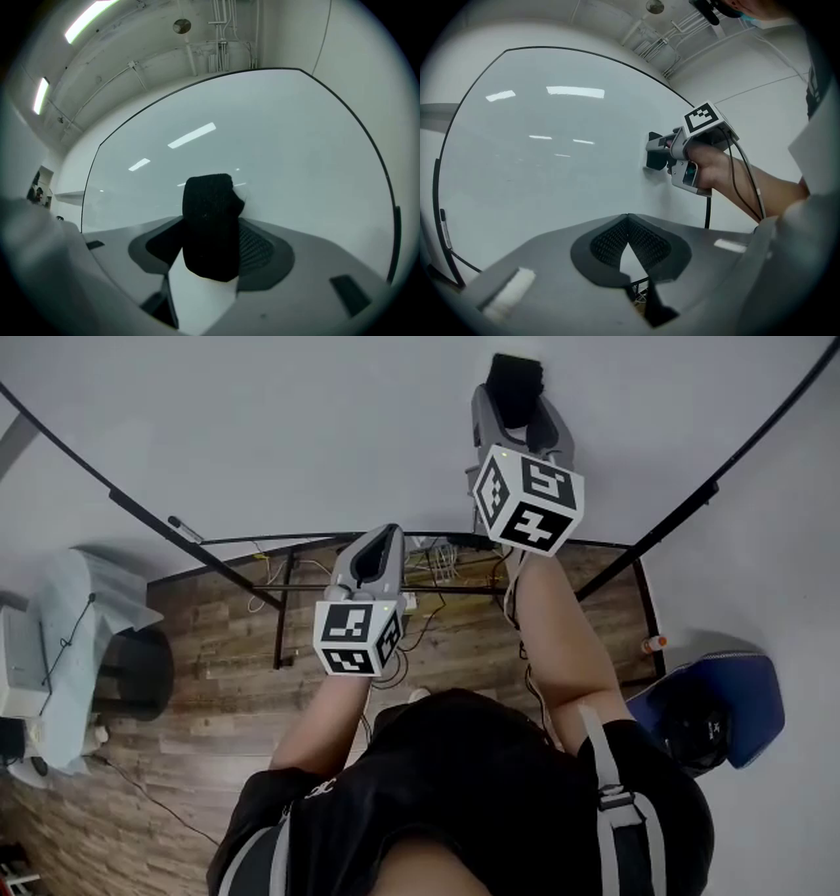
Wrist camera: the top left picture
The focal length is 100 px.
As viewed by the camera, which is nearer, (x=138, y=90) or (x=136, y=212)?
(x=136, y=212)

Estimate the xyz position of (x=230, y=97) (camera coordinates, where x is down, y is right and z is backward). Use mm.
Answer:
(-169, 47, -207)

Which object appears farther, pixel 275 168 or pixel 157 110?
pixel 157 110

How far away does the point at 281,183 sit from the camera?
111mm

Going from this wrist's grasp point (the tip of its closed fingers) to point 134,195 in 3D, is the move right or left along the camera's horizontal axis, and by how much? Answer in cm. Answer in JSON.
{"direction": "left", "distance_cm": 14.5}

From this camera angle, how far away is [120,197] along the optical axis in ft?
0.579

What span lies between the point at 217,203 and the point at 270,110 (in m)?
0.196

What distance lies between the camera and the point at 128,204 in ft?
0.532

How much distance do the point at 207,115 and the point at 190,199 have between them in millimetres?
175

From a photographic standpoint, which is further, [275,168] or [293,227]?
[275,168]

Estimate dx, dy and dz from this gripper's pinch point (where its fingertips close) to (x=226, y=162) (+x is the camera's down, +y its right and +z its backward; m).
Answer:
(-0.061, 0.029, -0.037)

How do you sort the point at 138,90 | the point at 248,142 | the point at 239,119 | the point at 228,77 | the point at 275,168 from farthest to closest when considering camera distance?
the point at 138,90
the point at 228,77
the point at 239,119
the point at 248,142
the point at 275,168

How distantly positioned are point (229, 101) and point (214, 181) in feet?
0.644

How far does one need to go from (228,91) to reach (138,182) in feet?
0.990

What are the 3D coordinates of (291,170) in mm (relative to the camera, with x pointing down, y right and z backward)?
(4, 109, -113)

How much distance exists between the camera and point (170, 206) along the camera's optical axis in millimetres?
138

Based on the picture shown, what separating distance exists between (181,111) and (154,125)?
0.286 ft

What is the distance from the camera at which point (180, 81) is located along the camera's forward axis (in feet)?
3.653

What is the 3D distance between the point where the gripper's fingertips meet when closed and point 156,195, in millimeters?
97

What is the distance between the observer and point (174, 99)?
0.924ft

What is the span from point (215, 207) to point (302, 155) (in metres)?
0.145

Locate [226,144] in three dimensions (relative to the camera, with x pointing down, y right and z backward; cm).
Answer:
(-3.7, 2.5, -15.5)

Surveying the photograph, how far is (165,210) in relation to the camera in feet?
0.451

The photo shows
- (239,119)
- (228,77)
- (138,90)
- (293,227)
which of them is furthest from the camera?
(138,90)

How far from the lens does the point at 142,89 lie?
1162mm

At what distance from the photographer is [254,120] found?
0.527 ft

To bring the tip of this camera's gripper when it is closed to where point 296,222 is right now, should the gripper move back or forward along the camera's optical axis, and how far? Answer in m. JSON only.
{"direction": "back", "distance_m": 0.019}
